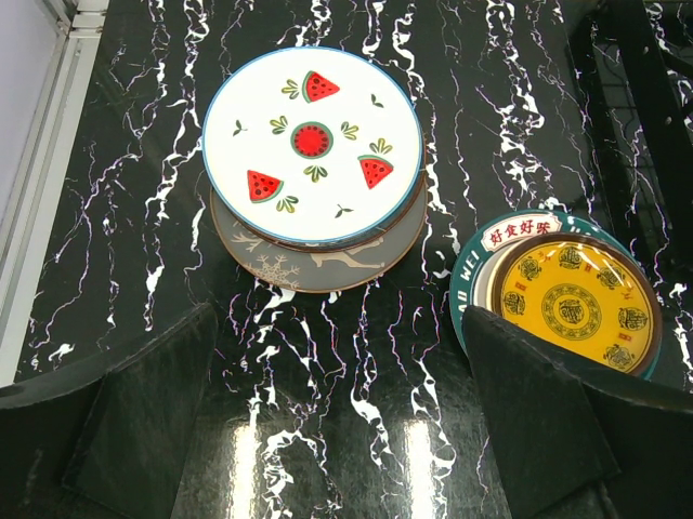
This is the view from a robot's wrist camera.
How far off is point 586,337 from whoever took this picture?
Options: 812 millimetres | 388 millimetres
388 millimetres
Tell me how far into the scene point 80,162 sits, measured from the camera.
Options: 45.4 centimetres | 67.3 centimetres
45.4 centimetres
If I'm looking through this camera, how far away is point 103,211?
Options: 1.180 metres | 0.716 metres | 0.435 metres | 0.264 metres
0.435 metres
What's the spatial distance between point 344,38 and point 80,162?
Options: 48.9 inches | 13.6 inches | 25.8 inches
13.6 inches
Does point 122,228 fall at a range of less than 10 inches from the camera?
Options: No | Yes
No
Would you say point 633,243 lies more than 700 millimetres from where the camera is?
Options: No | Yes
No
